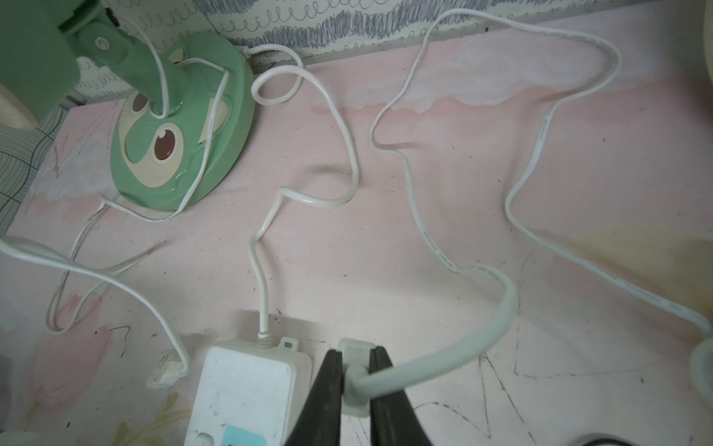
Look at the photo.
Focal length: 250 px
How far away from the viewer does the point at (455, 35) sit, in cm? 25.4 centimetres
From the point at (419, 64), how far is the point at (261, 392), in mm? 298 millimetres
